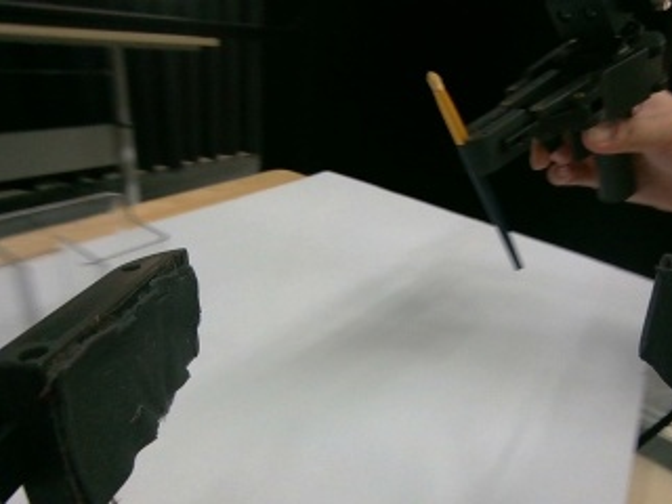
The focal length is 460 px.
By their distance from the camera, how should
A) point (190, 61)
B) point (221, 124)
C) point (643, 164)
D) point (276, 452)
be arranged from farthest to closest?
point (221, 124) > point (190, 61) > point (643, 164) > point (276, 452)

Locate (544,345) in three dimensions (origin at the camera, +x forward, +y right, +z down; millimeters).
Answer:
(386, 184, 82)

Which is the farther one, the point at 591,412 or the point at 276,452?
the point at 591,412

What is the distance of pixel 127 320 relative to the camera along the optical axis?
7.1cm

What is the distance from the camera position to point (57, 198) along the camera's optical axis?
205.2 centimetres

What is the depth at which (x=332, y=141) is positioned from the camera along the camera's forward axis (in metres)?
1.52

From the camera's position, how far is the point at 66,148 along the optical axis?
1670 millimetres

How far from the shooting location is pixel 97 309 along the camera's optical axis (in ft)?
0.23

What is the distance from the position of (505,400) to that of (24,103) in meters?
2.13

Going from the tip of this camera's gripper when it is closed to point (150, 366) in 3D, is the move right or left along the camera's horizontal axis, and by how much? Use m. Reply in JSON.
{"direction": "left", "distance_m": 0.050}

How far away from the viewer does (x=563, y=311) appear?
1.434 feet

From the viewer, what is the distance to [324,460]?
270mm

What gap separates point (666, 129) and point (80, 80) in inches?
86.79

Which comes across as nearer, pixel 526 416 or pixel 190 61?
pixel 526 416

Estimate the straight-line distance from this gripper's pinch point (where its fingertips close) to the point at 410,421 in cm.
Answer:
21.8

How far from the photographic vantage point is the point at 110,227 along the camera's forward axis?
0.34 metres

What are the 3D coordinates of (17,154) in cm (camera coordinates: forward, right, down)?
(157.6, -103.3, -31.9)

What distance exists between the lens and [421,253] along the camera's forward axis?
526 mm

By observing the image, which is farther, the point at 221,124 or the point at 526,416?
the point at 221,124

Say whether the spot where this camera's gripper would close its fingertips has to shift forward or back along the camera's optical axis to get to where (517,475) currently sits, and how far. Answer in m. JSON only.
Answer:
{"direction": "forward", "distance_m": 0.155}

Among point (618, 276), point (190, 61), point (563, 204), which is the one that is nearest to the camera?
point (618, 276)

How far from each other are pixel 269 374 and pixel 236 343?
1.75 inches

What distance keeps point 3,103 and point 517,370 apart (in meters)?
2.11

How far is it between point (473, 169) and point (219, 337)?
0.23m

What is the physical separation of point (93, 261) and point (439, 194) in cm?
109.0

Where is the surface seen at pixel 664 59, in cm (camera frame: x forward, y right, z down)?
(25.2, 19.5, -11.4)

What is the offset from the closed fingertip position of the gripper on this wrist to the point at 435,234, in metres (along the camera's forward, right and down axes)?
(0.466, 0.109, -0.031)
